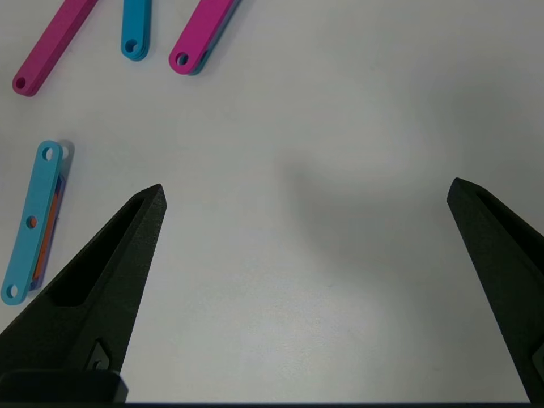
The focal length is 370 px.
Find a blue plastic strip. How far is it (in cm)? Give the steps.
Position in the image: (45, 171)
Endpoints: (11, 304), (54, 142)
Size in the image = √((54 - 11)² + (304 - 142)²) = 168 px
True size ≈ 11.7 cm
Depth = focal length × true size / size in the image = 370 × 11.7 / 168 = 25.8 cm
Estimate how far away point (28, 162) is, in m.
0.280
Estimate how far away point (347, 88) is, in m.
0.227
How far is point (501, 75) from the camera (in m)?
0.208
